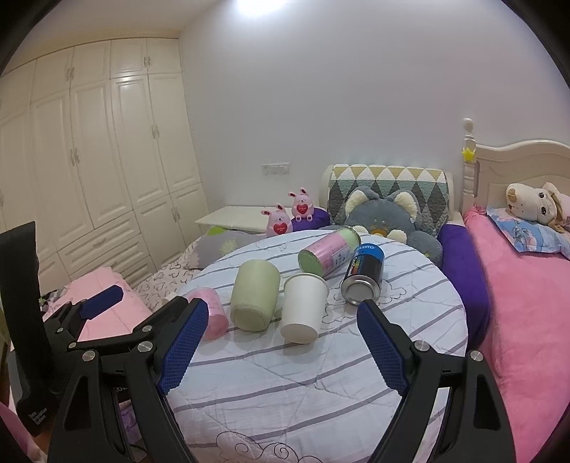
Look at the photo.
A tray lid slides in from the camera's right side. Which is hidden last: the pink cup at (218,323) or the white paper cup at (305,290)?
the pink cup

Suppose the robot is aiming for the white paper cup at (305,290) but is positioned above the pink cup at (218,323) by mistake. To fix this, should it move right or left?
right

